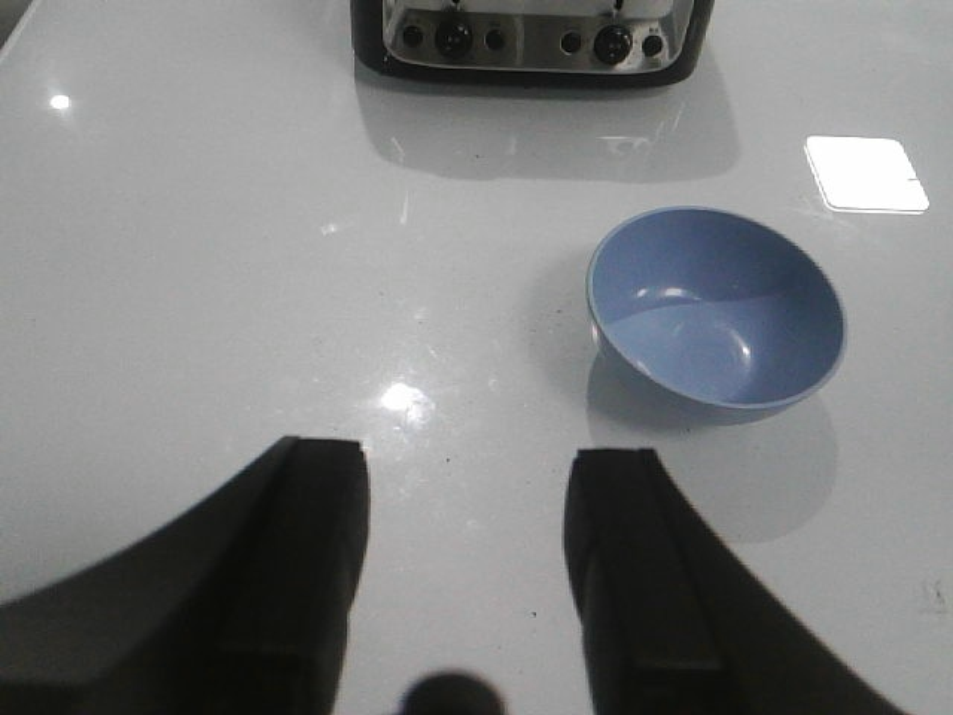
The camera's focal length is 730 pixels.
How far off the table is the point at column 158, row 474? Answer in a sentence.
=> The point at column 158, row 474 is 0.0 centimeters above the table.
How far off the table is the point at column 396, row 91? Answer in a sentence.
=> Measured up from the table, the point at column 396, row 91 is at 0.0 centimeters.
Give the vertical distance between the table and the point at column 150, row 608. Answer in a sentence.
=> Relative to the table, the height of the point at column 150, row 608 is 27.4 centimeters.
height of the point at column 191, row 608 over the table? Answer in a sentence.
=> The point at column 191, row 608 is 27.1 centimeters above the table.
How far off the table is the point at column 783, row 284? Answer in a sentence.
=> Relative to the table, the height of the point at column 783, row 284 is 3.8 centimeters.
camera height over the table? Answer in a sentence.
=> The camera is 34.9 centimeters above the table.
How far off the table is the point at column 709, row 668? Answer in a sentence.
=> Relative to the table, the height of the point at column 709, row 668 is 27.1 centimeters.
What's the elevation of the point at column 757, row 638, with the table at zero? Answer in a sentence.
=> The point at column 757, row 638 is 27.0 centimeters above the table.
